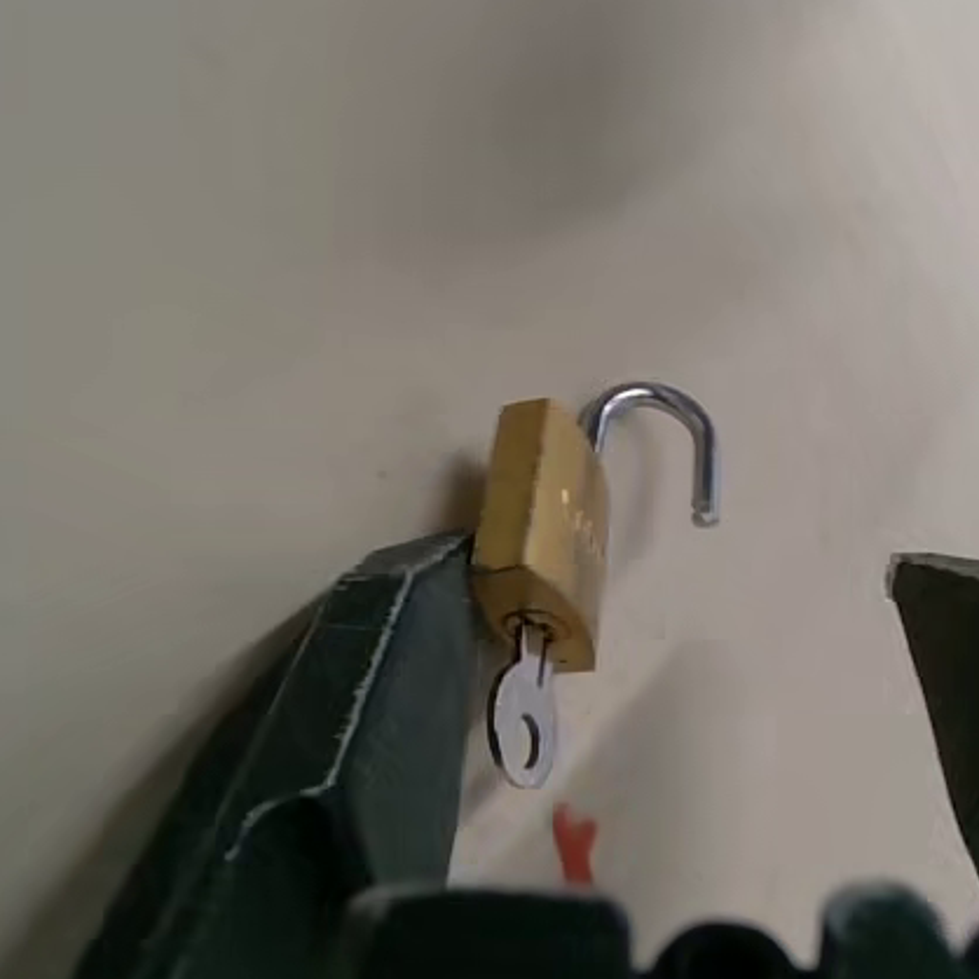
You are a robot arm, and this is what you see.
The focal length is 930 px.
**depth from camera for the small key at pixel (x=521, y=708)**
10.0 centimeters

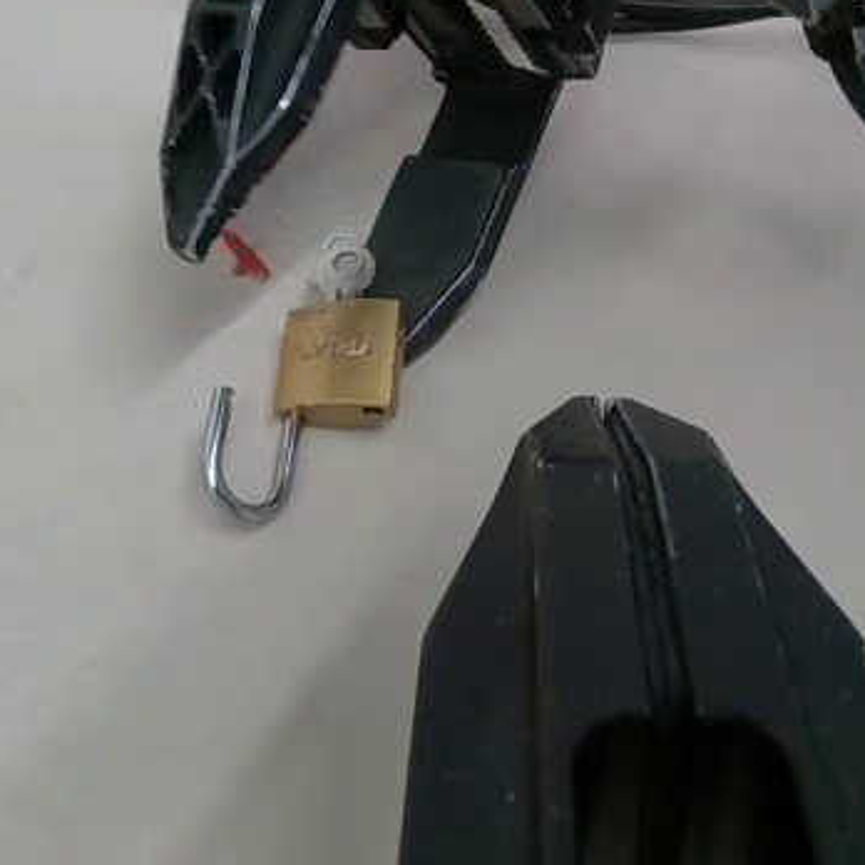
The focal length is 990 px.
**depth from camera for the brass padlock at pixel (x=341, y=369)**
18.6 centimeters

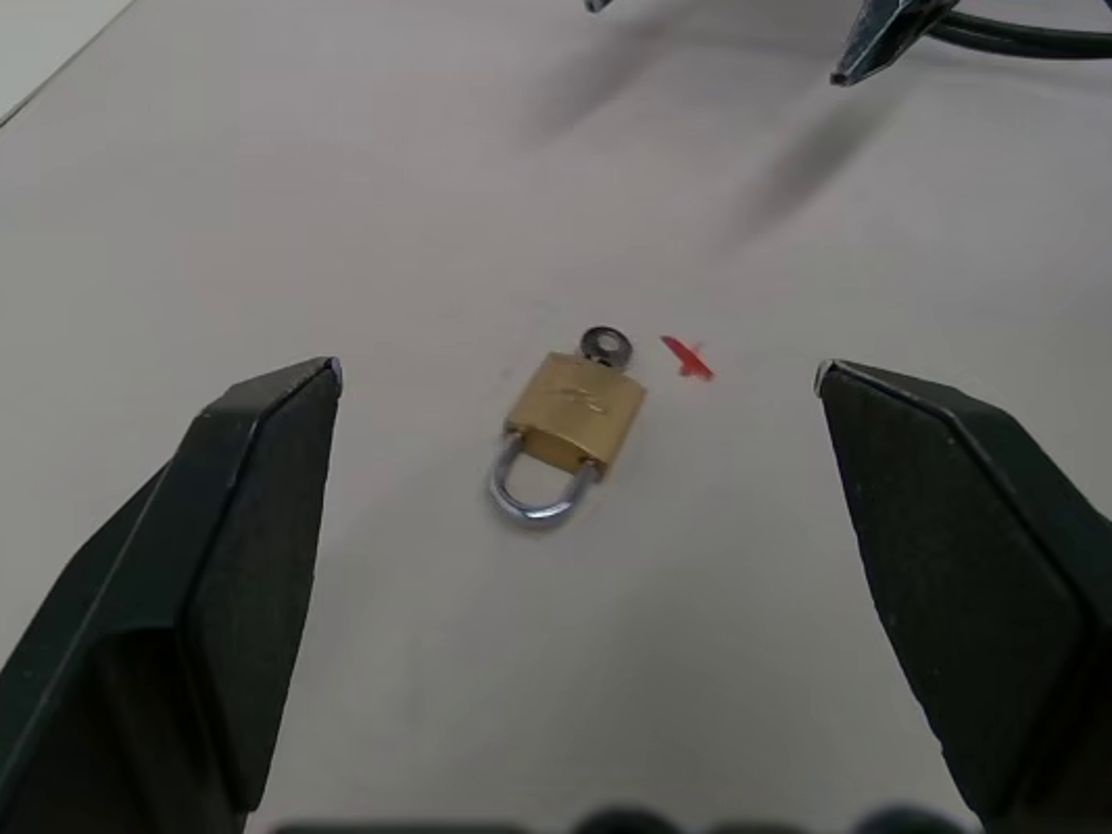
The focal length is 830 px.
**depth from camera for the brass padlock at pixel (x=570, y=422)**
17.2 centimeters

